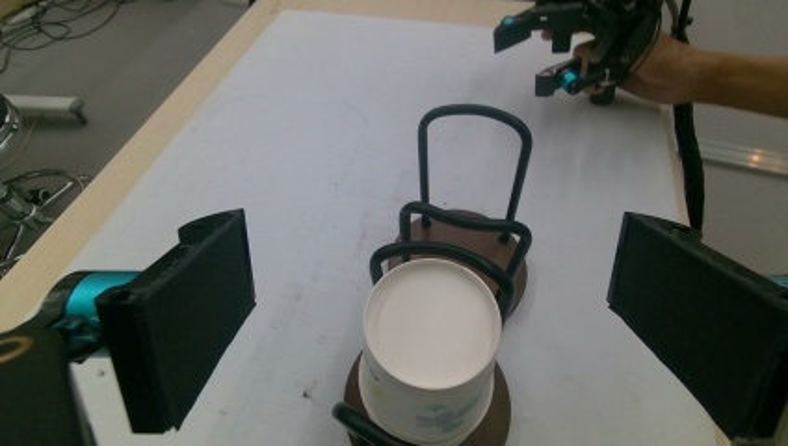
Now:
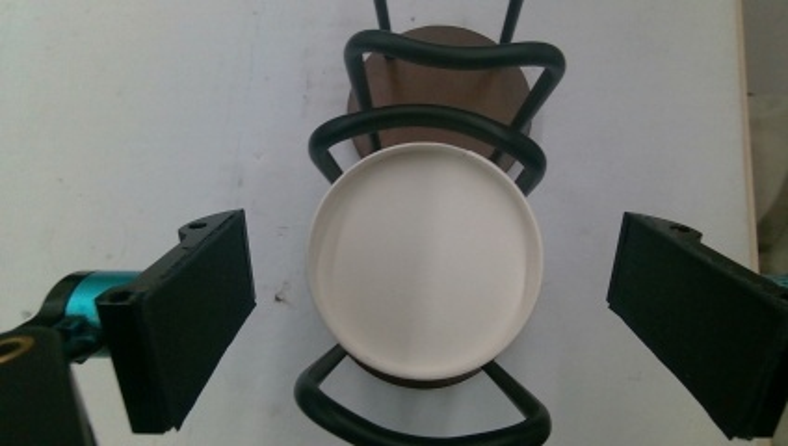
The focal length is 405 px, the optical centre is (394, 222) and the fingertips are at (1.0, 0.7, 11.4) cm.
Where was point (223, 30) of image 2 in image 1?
[311, 192]
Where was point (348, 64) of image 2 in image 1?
[401, 218]
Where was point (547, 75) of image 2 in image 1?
[522, 241]
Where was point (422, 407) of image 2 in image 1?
out of view
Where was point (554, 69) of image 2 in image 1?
[525, 238]
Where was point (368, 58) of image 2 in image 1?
[413, 222]
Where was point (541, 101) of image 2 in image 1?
[521, 258]
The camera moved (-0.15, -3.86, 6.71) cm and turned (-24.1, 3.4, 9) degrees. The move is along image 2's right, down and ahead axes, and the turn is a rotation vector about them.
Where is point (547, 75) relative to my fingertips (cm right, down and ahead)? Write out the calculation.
Match in image 1: (522, 241)
Lens distortion: small
Corrected for the turn = (522, 241) rotated by (24.1, -3.4, -9) degrees = (493, 44)
Disparity in x = 493 − 547 = -54 px
Pixels from centre = 493 − 394 = 99 px
Depth = (focal length × move right − pixels from centre × move ahead) ÷ disparity = (405 × (-0.15) − 99 × 6.71) ÷ (-54) = (-60.75 − 664.29) ÷ (-54) = -725.04 ÷ (-54) = 13.4 cm
Right of the camera = (x − centre x) × depth ÷ focal length = (547 − 394) × 13.4 ÷ 405 = 5.1 cm
Down from the camera = (y − centre y) × depth ÷ focal length = (75 − 222) × 13.4 ÷ 405 = -4.9 cm
Offset = (right, down, depth) − fingertips = (5.1, -4.9, 13.4) − (1.0, 0.7, 11.4) = (4.1, -5.6, 2.0) cm
Between the fingers? no
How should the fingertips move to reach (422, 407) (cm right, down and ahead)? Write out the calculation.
Match in image 1: out of view, so can't triangulate
Depth by eye ≈ 21.7 cm
Right of the camera = (x − centre x) × depth ÷ focal length = (422 − 394) × 21.7 ÷ 405 = 1.5 cm
Down from the camera = (y − centre y) × depth ÷ focal length = (407 − 222) × 21.7 ÷ 405 = 9.9 cm
Offset = (right, down, depth) − fingertips = (1.5, 9.9, 21.7) − (1.0, 0.7, 11.4) = (0.5, 9.2, 10.3) cm
Between the fingers? no
